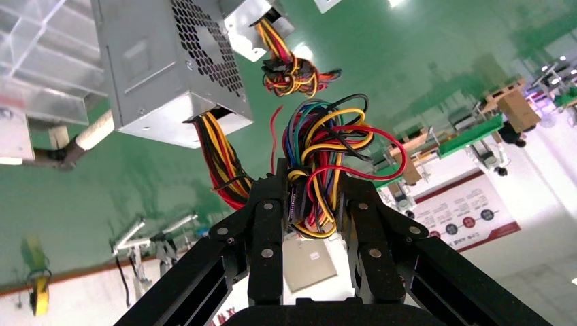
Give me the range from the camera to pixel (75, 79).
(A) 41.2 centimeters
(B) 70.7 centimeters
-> A
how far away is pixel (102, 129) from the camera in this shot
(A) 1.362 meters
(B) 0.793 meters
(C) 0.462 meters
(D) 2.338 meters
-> C
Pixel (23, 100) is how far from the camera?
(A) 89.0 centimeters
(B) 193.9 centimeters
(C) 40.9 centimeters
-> C
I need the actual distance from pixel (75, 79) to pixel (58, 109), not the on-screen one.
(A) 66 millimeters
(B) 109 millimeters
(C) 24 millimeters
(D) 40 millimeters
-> A
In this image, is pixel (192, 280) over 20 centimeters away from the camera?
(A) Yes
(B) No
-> B
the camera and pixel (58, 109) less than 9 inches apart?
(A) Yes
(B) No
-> B
